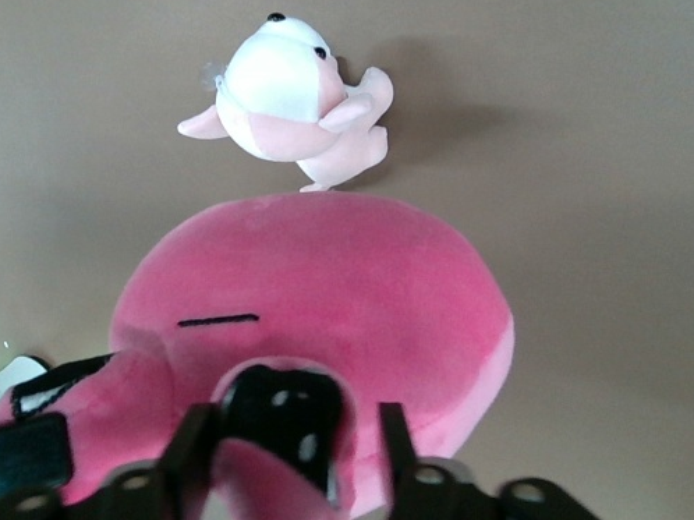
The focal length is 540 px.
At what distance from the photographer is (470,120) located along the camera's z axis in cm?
50.0

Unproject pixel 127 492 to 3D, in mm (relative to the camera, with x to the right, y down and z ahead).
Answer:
(-45, 48, 112)

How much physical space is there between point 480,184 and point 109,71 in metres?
0.48

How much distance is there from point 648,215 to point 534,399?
0.22m

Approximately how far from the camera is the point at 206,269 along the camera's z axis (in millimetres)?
185

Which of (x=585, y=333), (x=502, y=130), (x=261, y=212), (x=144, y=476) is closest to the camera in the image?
(x=144, y=476)

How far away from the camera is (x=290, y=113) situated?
1.309 ft

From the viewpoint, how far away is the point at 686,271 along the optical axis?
1.547ft

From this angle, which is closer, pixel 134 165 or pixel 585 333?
pixel 585 333

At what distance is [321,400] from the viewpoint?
0.468ft

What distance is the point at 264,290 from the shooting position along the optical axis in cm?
17.9

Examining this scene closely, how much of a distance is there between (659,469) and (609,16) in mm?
429

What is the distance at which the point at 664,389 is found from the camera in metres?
0.52

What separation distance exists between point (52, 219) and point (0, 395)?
314 mm

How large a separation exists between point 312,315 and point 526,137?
0.38m

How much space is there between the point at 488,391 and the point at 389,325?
0.05m

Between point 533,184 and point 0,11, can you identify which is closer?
point 533,184

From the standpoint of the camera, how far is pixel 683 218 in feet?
1.50

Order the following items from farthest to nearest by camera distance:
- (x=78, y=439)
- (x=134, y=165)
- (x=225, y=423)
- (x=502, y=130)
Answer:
1. (x=134, y=165)
2. (x=502, y=130)
3. (x=78, y=439)
4. (x=225, y=423)

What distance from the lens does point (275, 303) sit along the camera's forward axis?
0.582 feet

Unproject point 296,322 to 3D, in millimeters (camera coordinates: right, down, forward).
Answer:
(-17, 20, 175)

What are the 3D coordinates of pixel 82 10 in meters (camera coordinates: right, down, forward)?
(-0.331, -0.313, 0.647)

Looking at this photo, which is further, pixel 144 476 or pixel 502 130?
pixel 502 130
